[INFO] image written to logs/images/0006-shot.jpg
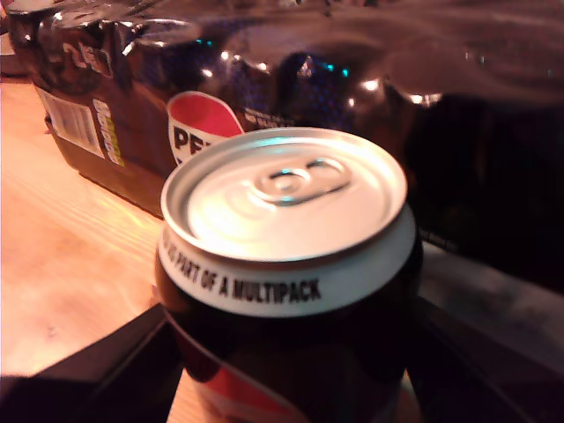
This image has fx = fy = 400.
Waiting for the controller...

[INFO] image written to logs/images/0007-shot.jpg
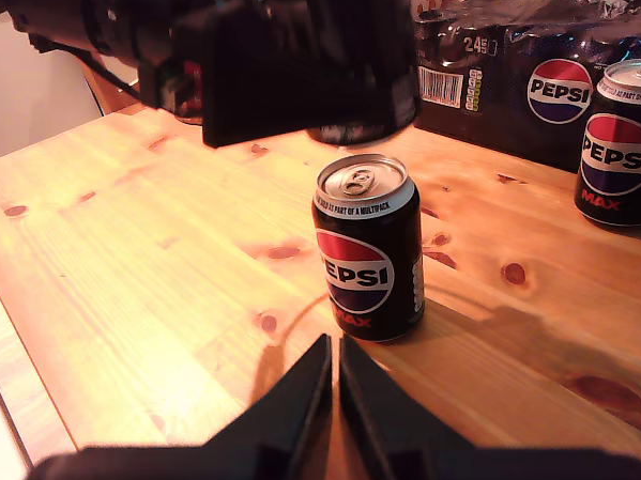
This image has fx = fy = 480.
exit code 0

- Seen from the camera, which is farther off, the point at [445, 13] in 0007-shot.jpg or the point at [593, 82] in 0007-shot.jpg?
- the point at [445, 13] in 0007-shot.jpg
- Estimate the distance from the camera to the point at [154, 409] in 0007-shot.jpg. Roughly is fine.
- 313 millimetres
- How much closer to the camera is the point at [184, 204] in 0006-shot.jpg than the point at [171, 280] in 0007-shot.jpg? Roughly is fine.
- 334 millimetres
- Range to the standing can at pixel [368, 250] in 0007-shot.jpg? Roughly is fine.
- 270 millimetres
